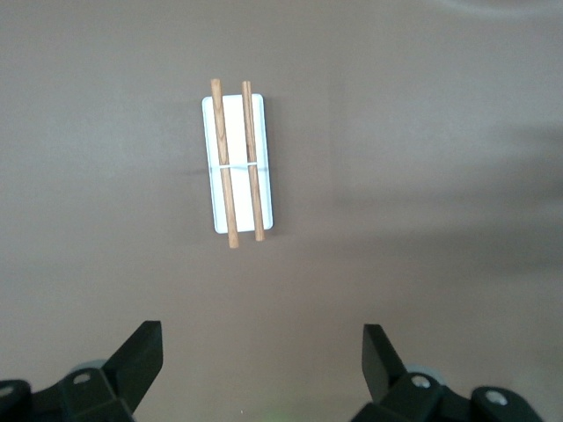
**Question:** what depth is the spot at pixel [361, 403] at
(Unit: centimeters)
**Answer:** Approximately 70.8 cm

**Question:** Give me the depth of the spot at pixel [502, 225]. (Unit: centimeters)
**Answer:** Approximately 67.9 cm

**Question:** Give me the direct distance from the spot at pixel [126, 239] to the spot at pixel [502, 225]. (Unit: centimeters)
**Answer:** Approximately 73.0 cm

